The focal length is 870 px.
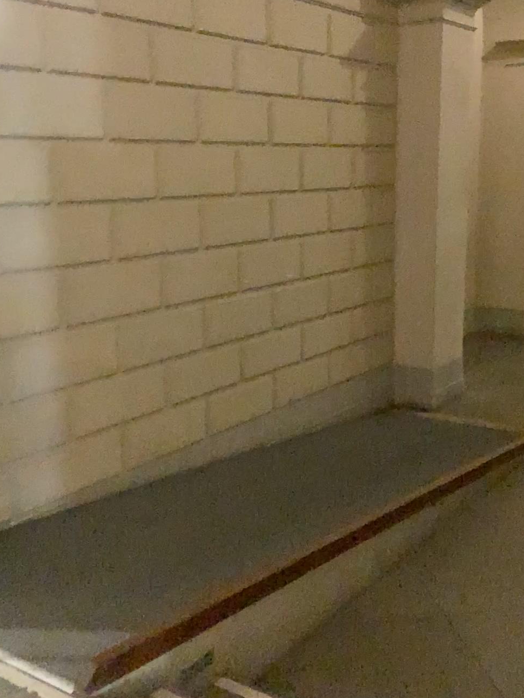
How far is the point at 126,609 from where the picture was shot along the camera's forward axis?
3063 millimetres

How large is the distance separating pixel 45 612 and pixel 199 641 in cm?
55

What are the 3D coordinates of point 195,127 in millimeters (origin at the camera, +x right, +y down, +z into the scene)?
(-354, -1173, 4574)

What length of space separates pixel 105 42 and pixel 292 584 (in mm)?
2579

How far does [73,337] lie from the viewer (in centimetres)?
405

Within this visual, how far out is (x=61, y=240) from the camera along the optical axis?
3928 mm

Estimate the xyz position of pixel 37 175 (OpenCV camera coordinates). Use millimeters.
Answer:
(-976, -752, 3779)

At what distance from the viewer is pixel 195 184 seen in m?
4.62

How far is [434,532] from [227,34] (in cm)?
288

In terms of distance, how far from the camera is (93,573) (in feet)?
11.1

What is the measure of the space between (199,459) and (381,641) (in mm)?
1735

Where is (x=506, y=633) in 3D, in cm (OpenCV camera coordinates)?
(101, 117, 354)

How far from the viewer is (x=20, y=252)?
148 inches

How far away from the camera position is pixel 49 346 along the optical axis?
394 centimetres

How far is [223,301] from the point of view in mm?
4913

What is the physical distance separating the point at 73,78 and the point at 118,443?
5.77 ft

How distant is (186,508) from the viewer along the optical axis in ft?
13.8
